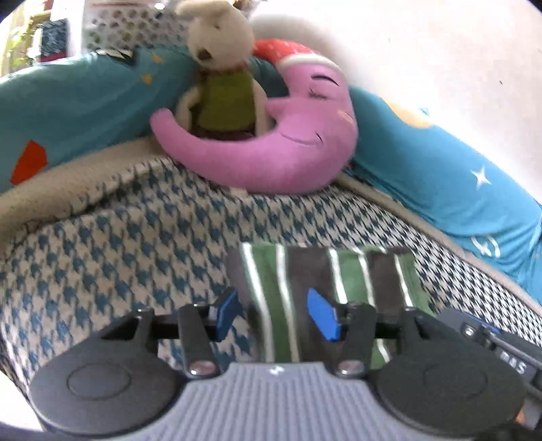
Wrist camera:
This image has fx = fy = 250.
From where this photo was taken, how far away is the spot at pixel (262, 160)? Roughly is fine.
The distance from the camera to the spot at pixel (262, 160) is 30 cm.
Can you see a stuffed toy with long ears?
Yes, a beige one.
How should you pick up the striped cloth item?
Pinch a raised fold of the fabric and lift gently, without grabbing the bed cover underneath.
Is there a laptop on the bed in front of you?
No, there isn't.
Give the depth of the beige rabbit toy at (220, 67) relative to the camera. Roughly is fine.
In camera coordinates, the beige rabbit toy at (220, 67) has a depth of 32 cm.
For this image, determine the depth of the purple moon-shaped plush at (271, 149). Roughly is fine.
Looking through the camera, the purple moon-shaped plush at (271, 149) is about 30 cm away.
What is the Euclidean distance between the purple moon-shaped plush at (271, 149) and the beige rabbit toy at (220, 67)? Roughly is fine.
The direct distance between the purple moon-shaped plush at (271, 149) and the beige rabbit toy at (220, 67) works out to 17 cm.
